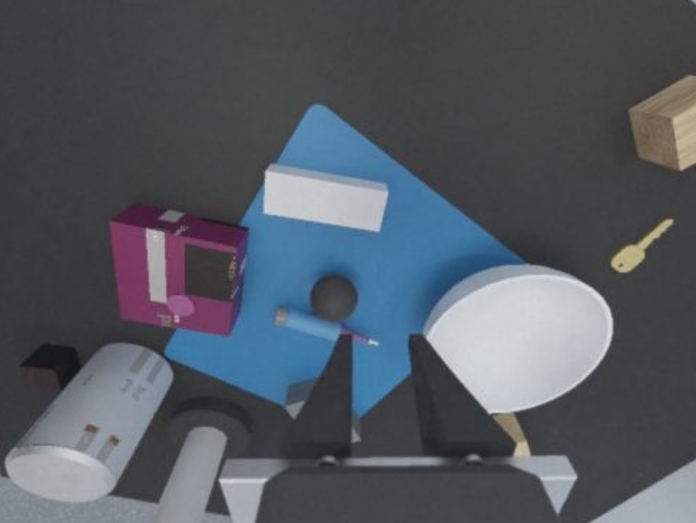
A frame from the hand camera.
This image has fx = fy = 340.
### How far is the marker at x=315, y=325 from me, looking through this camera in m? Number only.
0.305

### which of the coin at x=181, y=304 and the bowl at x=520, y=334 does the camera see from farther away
bowl

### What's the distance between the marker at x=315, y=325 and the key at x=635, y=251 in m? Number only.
0.277

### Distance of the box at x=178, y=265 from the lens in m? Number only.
0.251

